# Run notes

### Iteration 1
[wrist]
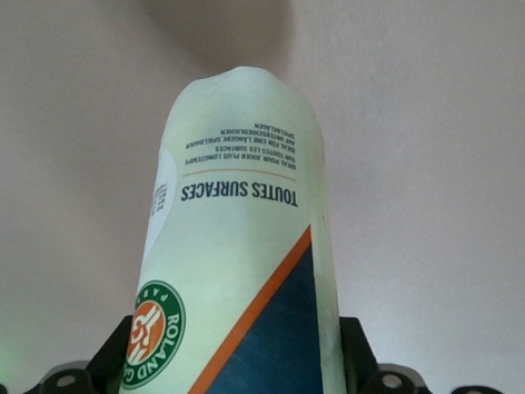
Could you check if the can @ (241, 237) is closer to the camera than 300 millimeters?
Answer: yes

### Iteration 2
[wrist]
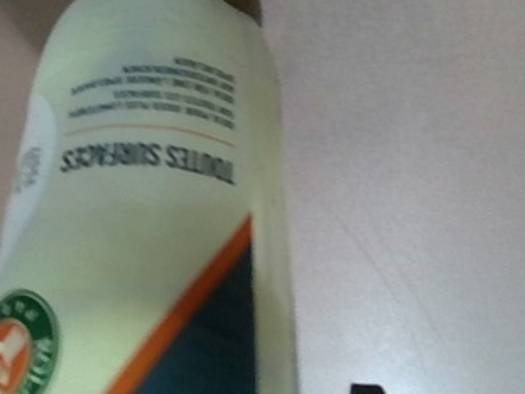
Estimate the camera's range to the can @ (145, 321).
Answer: It's roughly 118 millimeters from the lens.
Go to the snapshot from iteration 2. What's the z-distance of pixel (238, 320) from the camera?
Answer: Close to 126 millimeters.
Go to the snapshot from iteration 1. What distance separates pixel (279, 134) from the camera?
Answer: 148 millimeters, roughly.
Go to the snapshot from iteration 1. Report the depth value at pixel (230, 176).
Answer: About 136 millimeters from the camera.
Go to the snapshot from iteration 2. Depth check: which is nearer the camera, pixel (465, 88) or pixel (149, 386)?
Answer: Pixel (149, 386), by the look of it.
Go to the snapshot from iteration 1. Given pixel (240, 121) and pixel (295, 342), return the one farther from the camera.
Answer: Looks like pixel (240, 121).
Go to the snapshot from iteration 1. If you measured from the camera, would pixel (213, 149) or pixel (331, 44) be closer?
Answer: pixel (213, 149)
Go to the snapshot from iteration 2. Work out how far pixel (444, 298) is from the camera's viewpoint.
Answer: 367 millimeters.
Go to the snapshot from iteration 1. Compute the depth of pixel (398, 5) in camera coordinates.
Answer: That's 222 millimeters.
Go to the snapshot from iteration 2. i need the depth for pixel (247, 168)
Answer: 148 millimeters or so.
